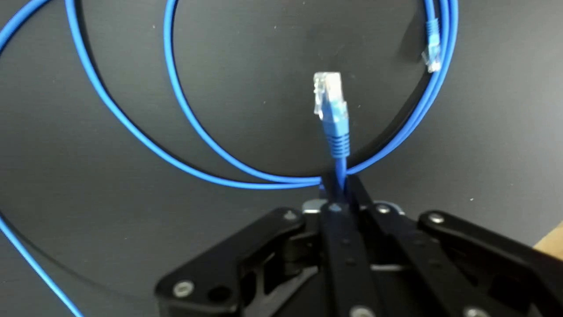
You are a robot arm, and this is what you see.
Of the two, the surface at (x=505, y=171) and the surface at (x=227, y=20), which is closest to the camera? Tell me briefly.
Should be the surface at (x=227, y=20).

For this image, determine the depth of the surface at (x=161, y=234). Tell me briefly.
About 0.368 m.

From the camera's point of view, how much farther is the surface at (x=121, y=291) than the surface at (x=449, y=68)? Tell me briefly.
Approximately 0.117 m.

